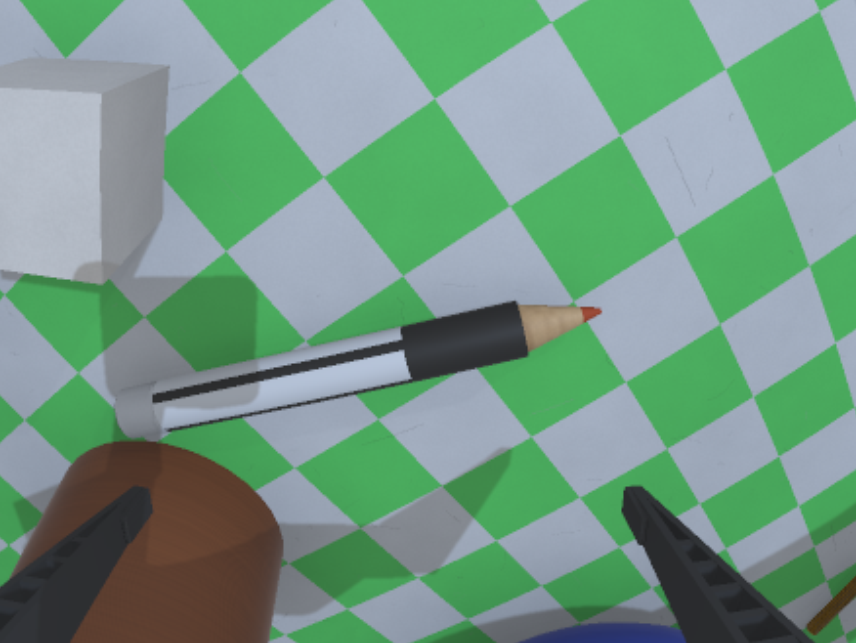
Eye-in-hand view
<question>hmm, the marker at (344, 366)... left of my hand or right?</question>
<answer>Left</answer>
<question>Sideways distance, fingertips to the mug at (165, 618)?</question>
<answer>Left by 5.7 centimeters</answer>
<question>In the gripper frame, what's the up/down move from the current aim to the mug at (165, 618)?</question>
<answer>Down by 3.8 centimeters</answer>
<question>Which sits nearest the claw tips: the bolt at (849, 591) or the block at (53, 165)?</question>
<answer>The block</answer>
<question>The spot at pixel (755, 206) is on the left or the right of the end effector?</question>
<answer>Right</answer>
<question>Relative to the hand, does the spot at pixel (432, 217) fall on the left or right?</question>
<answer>Right</answer>
